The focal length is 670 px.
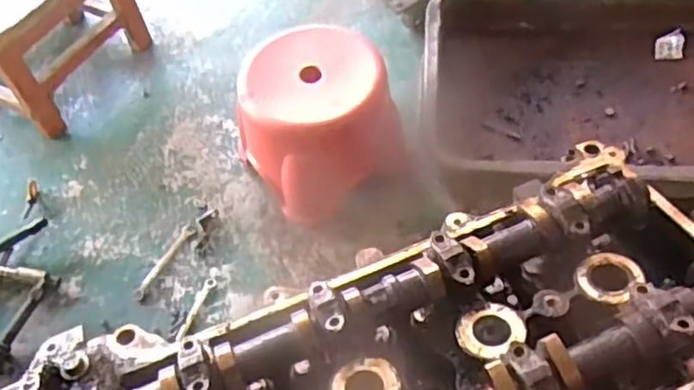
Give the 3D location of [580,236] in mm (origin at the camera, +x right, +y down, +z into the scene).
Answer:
(152, 27, 434)

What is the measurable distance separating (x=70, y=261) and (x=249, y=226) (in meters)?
0.291

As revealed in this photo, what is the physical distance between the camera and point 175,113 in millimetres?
1229

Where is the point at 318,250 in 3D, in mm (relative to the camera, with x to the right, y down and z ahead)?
(-46, 88, 1058)

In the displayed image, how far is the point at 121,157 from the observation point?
1.179 m

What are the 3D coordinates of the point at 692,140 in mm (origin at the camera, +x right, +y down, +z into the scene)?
(595, -94, 1145)

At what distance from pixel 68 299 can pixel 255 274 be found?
29.8 cm

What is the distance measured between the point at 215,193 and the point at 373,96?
318 millimetres

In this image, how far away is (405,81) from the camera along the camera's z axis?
1.214m

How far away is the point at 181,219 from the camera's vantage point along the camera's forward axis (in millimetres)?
1088

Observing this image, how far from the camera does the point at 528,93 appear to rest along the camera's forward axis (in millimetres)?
1163

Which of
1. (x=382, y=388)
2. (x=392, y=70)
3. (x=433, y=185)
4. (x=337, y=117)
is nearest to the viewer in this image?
(x=382, y=388)

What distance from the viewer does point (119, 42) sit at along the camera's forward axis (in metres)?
1.289

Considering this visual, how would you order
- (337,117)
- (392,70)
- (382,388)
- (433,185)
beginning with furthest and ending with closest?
(392,70)
(433,185)
(337,117)
(382,388)

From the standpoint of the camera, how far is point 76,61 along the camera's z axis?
4.140ft

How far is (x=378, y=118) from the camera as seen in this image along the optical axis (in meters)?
1.019

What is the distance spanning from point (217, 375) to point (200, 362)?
1.4 centimetres

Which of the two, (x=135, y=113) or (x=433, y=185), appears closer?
(x=433, y=185)

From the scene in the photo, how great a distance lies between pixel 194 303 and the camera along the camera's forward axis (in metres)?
1.007

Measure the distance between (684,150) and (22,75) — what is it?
1.123 meters

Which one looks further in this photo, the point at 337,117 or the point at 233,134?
the point at 233,134

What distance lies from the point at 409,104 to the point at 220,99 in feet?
1.138

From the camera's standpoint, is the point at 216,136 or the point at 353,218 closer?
the point at 353,218
